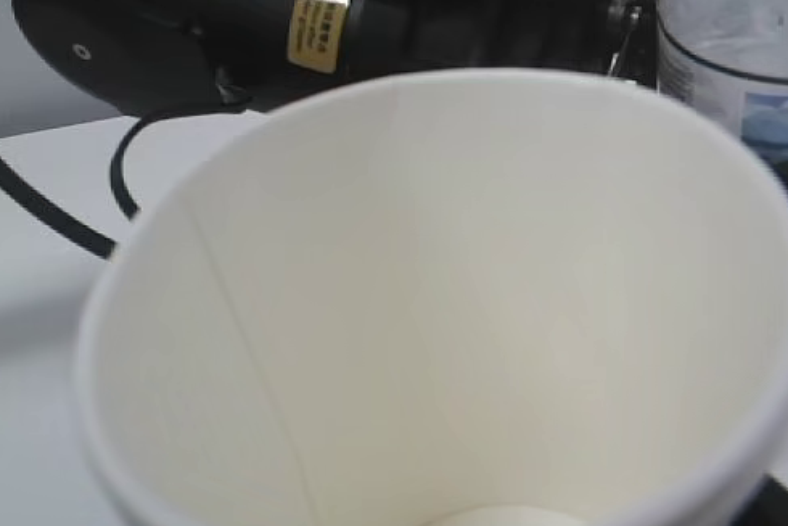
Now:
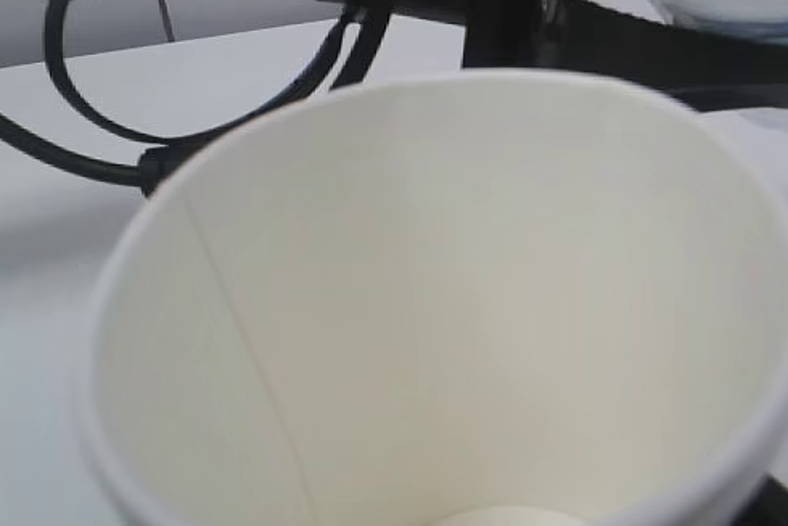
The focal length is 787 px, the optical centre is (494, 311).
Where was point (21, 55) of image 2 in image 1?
[77, 113]
